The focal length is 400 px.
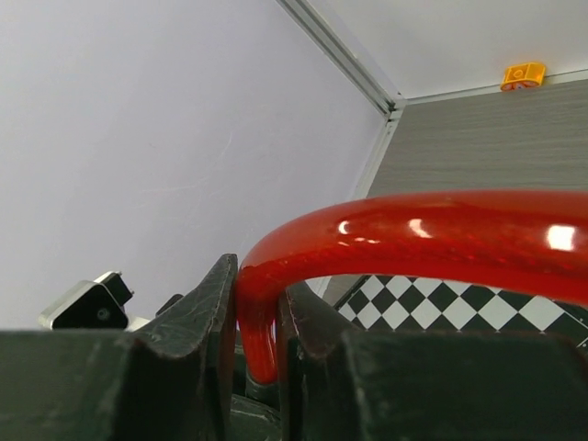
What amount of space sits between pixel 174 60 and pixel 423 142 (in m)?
0.495

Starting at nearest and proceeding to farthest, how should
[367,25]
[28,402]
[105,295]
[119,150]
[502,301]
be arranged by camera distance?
[28,402] → [105,295] → [502,301] → [119,150] → [367,25]

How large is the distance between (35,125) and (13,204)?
0.115 meters

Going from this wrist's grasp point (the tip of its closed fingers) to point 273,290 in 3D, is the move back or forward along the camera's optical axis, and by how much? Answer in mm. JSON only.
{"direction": "back", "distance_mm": 45}

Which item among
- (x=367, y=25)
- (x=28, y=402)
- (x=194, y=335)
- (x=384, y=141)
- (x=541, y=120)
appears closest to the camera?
(x=28, y=402)

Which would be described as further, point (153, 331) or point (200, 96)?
point (200, 96)

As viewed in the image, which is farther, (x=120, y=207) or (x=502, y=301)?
(x=120, y=207)

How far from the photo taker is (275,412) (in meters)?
0.175

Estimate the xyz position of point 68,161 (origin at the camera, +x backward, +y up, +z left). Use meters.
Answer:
(-0.559, 0.087, 0.332)

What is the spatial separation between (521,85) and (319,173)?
39.4 cm

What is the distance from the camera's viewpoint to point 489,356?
3.4cm

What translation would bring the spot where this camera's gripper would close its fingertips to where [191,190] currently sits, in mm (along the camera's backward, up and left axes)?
(-540, 70, 167)

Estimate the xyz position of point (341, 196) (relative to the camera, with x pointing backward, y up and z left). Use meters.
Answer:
(-0.918, 0.056, -0.105)

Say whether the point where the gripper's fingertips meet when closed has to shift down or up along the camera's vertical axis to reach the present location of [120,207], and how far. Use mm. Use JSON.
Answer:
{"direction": "up", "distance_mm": 39}

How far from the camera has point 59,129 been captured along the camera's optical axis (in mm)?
547

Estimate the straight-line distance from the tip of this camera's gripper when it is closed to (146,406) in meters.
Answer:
0.109

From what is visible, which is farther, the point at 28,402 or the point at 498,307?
the point at 498,307

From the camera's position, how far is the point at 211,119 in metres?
0.697

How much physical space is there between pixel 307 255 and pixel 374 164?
0.825 metres

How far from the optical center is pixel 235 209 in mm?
749

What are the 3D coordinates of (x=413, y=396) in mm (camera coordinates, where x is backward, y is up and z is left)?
(-32, -14, -9)

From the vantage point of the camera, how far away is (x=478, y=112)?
2.462 feet

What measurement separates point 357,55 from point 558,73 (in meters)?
0.360

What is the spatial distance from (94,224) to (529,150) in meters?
0.691

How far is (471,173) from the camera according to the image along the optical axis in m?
0.699

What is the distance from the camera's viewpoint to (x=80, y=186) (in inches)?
22.59

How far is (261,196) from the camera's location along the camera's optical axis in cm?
78.2
